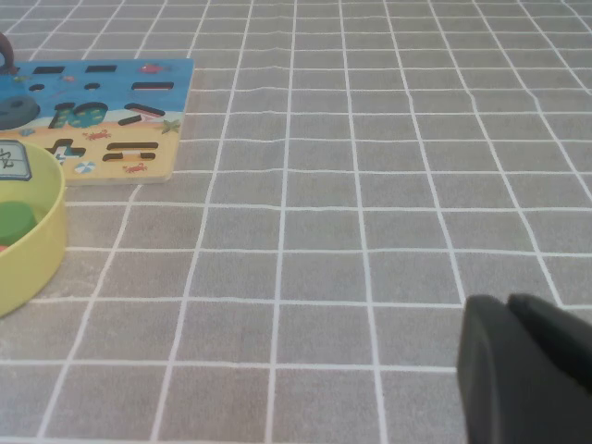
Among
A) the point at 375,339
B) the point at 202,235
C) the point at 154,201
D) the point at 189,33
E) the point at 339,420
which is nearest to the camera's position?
the point at 339,420

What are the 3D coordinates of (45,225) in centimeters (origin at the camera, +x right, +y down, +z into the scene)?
(-11.7, -0.2, 27.2)

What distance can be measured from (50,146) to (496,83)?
13.66 inches

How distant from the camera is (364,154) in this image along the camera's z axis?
38.7 cm

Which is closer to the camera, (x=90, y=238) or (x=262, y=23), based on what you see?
(x=90, y=238)

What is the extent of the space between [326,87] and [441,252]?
0.206m

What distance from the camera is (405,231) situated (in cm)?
32.5

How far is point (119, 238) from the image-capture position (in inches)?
12.94

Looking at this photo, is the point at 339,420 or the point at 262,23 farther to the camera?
the point at 262,23

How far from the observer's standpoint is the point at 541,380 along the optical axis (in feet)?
0.260

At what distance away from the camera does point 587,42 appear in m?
0.513

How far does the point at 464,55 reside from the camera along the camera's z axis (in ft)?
1.634

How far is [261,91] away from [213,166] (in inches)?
4.37

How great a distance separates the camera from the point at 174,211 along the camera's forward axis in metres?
0.346

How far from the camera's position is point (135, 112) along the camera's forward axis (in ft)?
1.417

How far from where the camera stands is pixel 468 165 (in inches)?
14.69

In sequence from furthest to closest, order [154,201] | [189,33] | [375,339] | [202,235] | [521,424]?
[189,33]
[154,201]
[202,235]
[375,339]
[521,424]

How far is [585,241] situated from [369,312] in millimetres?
134

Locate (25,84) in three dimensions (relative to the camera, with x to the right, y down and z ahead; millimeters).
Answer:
(-219, -120, 470)

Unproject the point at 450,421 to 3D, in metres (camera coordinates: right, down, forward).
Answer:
(0.068, 0.081, 0.236)

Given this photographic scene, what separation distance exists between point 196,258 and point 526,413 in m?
0.257

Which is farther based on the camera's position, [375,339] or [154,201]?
[154,201]

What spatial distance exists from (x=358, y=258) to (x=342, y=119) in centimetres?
15.0
